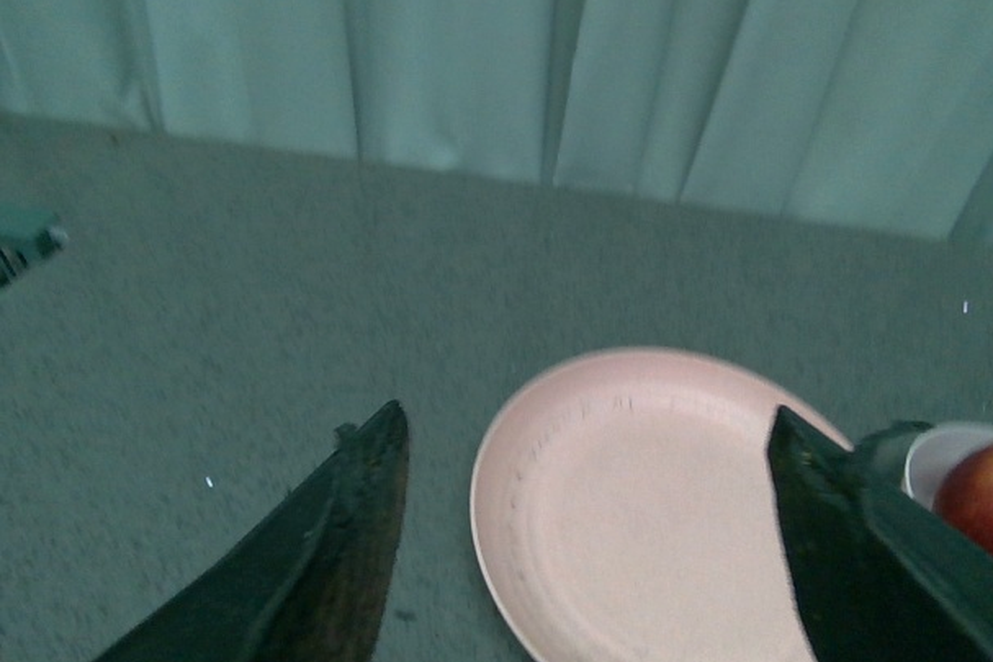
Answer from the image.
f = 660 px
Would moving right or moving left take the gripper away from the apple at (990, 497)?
left
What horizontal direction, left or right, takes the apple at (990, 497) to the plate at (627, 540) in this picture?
left
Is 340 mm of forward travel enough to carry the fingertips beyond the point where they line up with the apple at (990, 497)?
Yep
